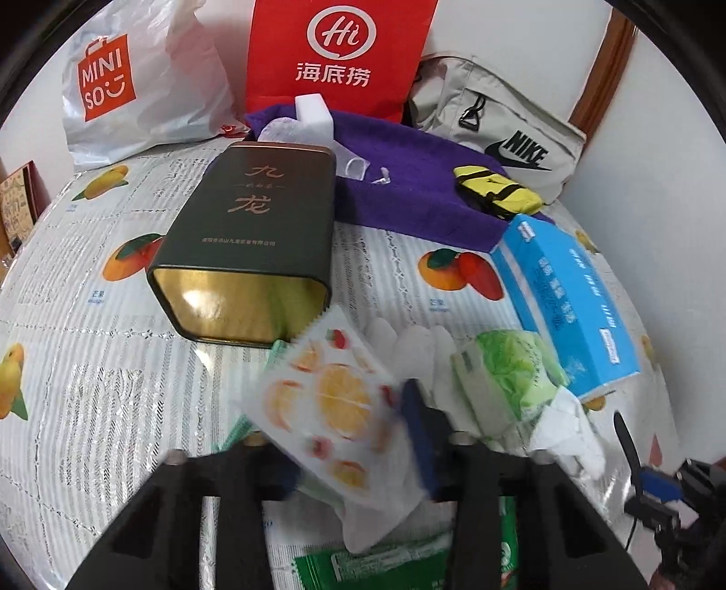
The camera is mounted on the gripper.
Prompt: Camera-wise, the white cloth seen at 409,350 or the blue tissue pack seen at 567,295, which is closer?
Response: the white cloth

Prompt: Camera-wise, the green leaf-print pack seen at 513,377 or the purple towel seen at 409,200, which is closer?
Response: the green leaf-print pack

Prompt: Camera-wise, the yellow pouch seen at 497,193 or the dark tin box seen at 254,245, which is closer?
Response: the dark tin box

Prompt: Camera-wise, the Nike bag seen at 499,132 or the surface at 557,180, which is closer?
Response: the Nike bag seen at 499,132

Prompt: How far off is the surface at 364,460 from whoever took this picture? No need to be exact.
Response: 9 cm

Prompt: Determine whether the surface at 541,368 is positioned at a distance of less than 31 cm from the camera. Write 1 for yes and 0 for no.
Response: 1

